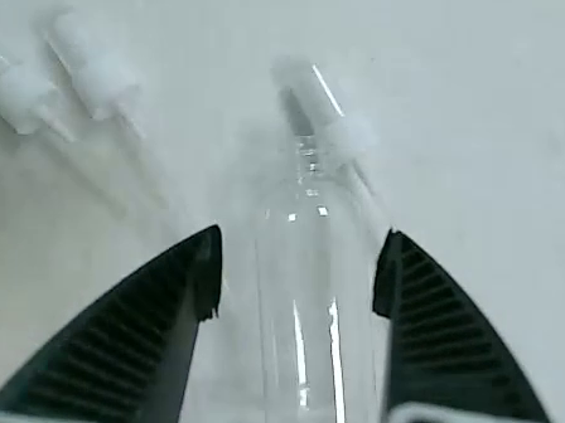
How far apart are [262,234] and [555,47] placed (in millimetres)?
161

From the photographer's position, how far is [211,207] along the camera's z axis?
24.1 cm

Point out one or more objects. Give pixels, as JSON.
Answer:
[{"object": "clear bottle", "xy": [313, 302]}]

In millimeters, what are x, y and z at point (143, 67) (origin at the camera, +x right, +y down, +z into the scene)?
(-60, -62, 241)

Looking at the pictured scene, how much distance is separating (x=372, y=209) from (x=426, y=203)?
0.024 metres

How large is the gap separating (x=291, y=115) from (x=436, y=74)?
69 millimetres

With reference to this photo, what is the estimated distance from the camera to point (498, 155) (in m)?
0.262

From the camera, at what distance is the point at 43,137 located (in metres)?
0.233

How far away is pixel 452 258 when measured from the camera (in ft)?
0.836

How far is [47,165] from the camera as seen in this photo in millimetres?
232

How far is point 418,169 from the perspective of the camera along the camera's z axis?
0.256 meters

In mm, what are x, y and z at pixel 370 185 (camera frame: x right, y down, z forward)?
(38, -11, 252)

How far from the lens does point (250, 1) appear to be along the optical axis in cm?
25.0

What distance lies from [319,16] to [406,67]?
45 mm

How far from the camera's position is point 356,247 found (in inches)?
9.80
